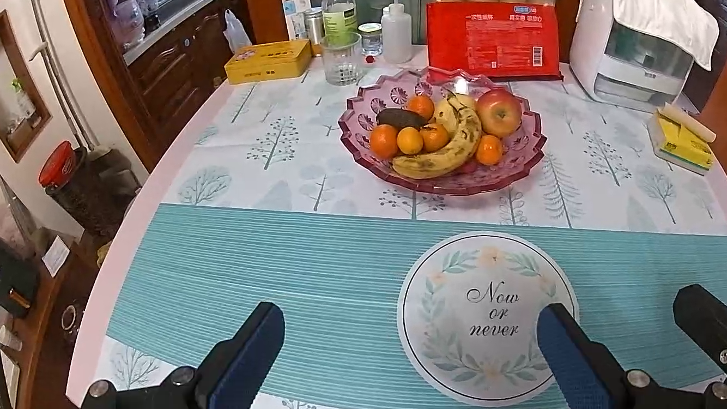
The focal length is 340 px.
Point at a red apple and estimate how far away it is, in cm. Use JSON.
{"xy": [499, 113], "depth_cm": 42.2}
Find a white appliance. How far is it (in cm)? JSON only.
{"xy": [641, 37], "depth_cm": 45.5}
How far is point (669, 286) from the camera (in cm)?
34.4
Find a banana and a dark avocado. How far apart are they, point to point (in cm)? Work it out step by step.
Banana: at (447, 157), depth ≈ 40.5 cm
Dark avocado: at (401, 119), depth ≈ 44.4 cm
Gap in the image plane ≈ 8.3 cm
Depth gap = 44.4 − 40.5 = 3.9 cm
Straight-line distance = √(gap in the image plane² + depth gap²) = √(8.3² + 3.9²) = 9.2 cm
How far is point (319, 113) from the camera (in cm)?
55.0
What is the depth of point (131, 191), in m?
1.173
